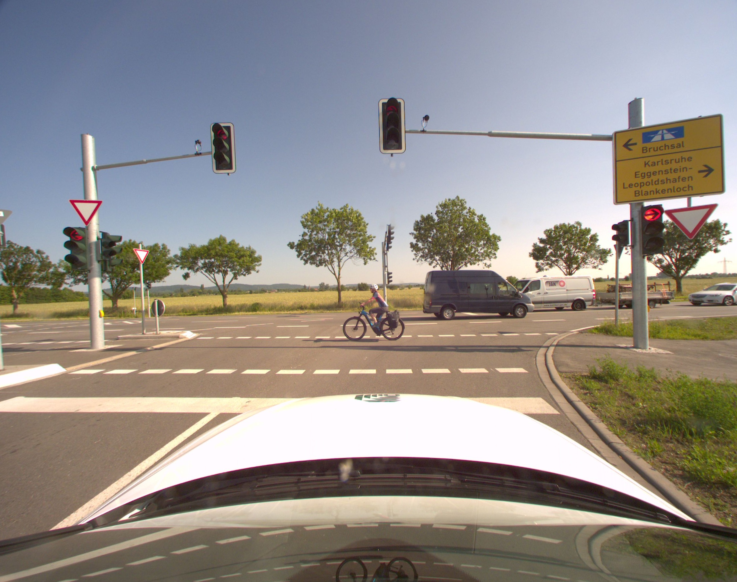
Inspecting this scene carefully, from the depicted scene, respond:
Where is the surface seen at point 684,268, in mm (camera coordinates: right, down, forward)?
(38328, -2506, 33993)

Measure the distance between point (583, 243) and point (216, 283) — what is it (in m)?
43.5

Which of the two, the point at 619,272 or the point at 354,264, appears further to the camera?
the point at 354,264

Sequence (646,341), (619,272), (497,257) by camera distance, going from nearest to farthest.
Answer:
(646,341), (619,272), (497,257)

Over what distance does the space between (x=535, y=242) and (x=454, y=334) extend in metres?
32.5

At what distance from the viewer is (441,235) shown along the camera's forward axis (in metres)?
32.5

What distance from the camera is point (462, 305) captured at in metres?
14.2

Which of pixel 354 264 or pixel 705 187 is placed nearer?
pixel 705 187

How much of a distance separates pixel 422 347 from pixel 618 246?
7648 mm

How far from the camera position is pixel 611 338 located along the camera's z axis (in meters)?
7.91

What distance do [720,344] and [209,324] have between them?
1938cm

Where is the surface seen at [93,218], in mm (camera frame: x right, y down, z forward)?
(-8018, -2000, 7887)

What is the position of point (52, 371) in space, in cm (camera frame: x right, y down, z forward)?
(-632, 159, 542)

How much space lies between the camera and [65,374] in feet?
17.4

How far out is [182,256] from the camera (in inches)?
1221

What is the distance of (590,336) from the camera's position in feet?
27.1

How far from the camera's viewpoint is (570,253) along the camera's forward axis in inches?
1239

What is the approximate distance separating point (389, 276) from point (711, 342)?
19.5m

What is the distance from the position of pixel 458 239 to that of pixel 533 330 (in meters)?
28.9

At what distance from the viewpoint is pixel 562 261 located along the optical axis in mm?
33472

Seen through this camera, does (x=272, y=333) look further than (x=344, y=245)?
No

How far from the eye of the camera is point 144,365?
5964 mm

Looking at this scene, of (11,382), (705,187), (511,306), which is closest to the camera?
(11,382)
